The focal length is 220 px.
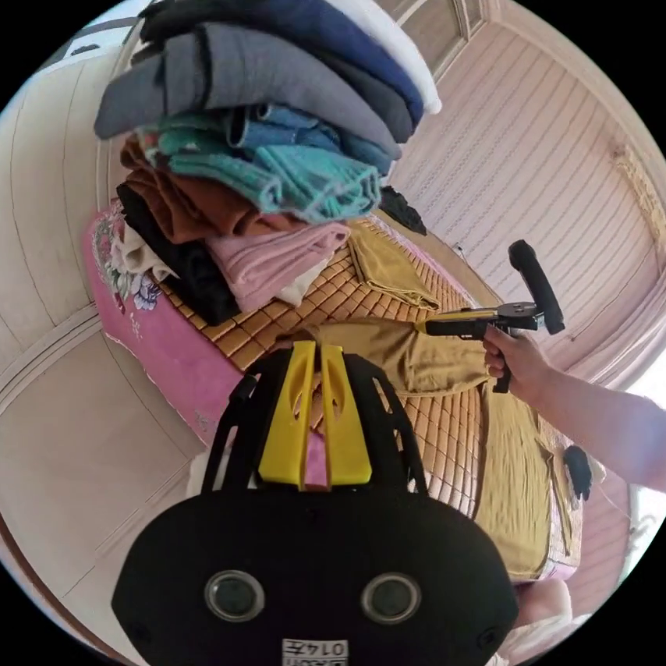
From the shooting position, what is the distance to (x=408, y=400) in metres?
0.314

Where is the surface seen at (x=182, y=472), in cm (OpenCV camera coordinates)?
(-44.8, 41.8, 48.1)

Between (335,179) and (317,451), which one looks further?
(317,451)

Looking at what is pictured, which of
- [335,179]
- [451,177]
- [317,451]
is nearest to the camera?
[335,179]

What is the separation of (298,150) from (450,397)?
16.92 inches

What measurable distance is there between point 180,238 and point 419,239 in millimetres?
1331

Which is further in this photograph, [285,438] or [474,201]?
[474,201]

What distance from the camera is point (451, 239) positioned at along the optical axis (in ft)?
5.391

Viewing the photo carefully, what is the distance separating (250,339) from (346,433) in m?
0.214

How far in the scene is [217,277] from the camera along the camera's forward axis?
206mm

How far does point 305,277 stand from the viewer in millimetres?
340

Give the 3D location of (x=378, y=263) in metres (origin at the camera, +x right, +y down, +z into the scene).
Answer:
(0.114, -0.172, 0.528)

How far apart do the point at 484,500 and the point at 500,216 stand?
1.944m

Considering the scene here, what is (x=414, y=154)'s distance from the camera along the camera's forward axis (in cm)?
133.7

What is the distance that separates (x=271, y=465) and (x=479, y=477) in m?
0.409

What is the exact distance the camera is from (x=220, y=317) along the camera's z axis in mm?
227

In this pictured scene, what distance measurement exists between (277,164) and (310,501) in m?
0.181

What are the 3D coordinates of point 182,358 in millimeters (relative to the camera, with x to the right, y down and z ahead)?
(-183, 30, 228)

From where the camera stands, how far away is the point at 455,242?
1641 mm

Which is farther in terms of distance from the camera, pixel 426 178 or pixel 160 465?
pixel 426 178

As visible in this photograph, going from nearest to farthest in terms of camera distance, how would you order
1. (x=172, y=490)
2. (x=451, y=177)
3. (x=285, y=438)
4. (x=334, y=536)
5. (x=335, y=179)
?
(x=334, y=536) < (x=285, y=438) < (x=335, y=179) < (x=172, y=490) < (x=451, y=177)

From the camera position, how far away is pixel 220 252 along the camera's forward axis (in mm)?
189

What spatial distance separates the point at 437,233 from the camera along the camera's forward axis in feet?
5.478
